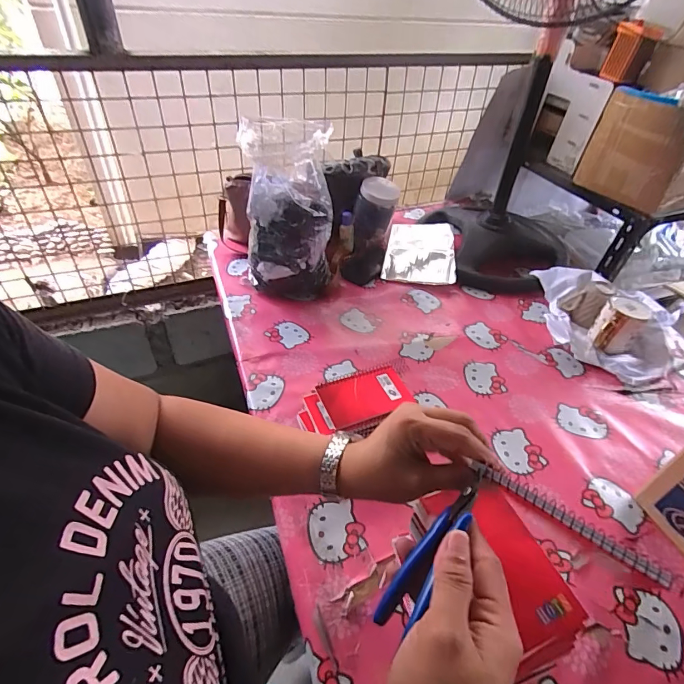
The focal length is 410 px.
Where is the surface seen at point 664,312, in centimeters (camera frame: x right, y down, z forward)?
(66.6, -6.1, 85.1)

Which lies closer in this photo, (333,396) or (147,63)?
(333,396)

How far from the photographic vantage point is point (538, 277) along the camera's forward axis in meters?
0.968

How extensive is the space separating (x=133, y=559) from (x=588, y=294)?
3.001ft

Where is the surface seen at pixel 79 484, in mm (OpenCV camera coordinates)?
(-158, 85, 248)

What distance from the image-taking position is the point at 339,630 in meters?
0.465

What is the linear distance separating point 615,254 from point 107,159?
3.975 feet

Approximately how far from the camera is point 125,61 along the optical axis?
773 millimetres

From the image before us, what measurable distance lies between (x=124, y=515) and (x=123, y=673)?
3.24 inches

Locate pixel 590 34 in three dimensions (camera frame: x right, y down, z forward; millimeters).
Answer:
(648, -800, 1074)

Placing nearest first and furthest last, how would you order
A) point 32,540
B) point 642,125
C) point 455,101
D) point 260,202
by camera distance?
1. point 32,540
2. point 260,202
3. point 642,125
4. point 455,101

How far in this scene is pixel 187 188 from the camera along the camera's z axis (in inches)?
39.17

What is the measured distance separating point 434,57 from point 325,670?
1.226m

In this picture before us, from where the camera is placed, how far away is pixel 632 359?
31.96 inches

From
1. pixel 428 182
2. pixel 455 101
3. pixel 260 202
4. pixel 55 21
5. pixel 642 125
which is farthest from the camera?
pixel 55 21

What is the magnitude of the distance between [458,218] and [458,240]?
0.070 metres

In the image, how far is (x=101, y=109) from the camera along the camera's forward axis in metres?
0.836

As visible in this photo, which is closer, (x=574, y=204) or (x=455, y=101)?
(x=455, y=101)

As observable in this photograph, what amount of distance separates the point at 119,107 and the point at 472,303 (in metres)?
0.849

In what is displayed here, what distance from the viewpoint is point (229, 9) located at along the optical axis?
1835mm

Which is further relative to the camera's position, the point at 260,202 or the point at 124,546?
the point at 260,202

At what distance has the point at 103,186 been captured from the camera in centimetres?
93.0

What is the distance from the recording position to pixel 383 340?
83.1 cm
